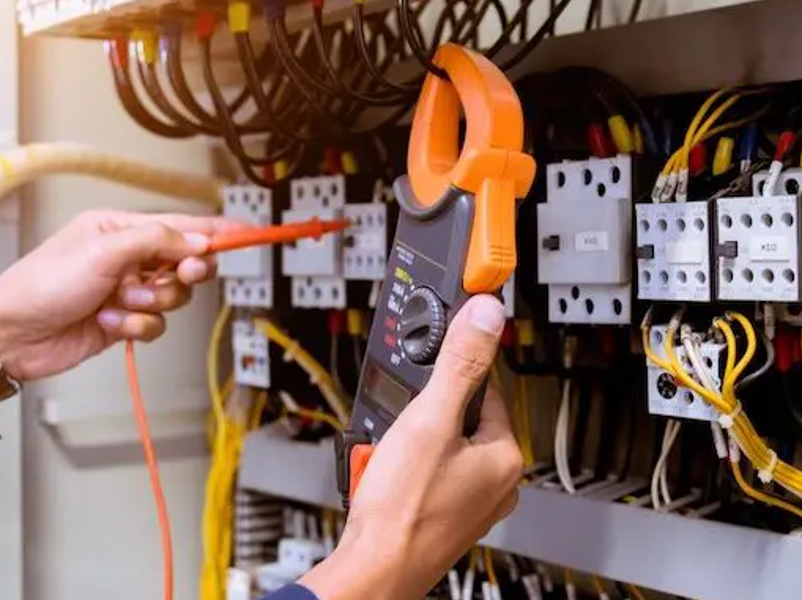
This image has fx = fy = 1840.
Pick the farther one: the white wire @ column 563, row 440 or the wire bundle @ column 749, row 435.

The white wire.

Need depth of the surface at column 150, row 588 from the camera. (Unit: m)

About 1.388 m.

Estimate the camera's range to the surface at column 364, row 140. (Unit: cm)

It's roughly 122.9 cm from the lens.

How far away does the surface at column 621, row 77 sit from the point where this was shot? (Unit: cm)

Looks like 110.0 cm.

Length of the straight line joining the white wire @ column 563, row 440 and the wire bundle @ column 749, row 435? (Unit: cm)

They're about 17.4 cm apart.

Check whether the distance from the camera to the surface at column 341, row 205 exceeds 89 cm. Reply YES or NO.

YES.

